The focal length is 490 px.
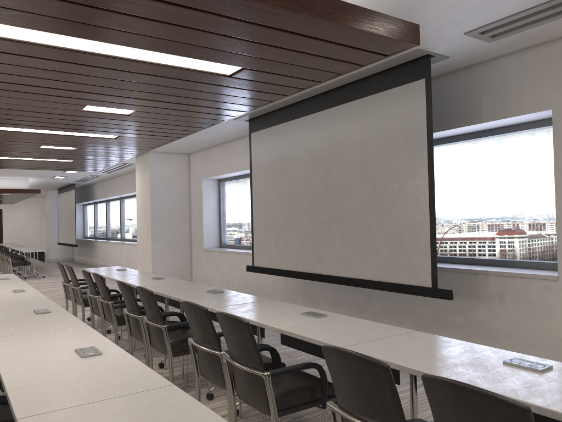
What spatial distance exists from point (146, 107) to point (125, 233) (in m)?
12.2

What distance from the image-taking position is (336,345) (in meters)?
2.57

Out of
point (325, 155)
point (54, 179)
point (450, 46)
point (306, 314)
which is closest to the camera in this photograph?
point (306, 314)

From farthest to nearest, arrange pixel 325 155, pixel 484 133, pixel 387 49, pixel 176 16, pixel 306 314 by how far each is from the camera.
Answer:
1. pixel 325 155
2. pixel 484 133
3. pixel 306 314
4. pixel 387 49
5. pixel 176 16

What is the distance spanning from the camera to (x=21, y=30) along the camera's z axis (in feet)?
8.34

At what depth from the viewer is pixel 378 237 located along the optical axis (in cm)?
500

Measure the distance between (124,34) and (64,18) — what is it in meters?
0.32

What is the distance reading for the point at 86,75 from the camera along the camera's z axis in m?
3.31

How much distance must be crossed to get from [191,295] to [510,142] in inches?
138

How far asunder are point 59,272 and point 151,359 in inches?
490

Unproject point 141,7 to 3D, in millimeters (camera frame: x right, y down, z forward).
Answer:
(-658, -956, 2291)

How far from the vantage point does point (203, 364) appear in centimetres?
325

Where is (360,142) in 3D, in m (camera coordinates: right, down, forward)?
(0.85, -0.74, 5.20)

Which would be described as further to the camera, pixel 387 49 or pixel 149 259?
pixel 149 259

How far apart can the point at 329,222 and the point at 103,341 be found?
3.32m

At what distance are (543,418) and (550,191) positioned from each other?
296 cm

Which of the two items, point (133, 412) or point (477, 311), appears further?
point (477, 311)

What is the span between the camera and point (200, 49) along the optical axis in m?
2.86

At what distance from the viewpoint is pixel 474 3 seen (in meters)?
3.40

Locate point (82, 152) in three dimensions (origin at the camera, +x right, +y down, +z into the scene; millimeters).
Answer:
(-2762, -814, 6756)

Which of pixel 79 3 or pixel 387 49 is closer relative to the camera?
pixel 79 3

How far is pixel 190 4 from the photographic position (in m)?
2.27

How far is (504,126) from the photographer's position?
4.89 m
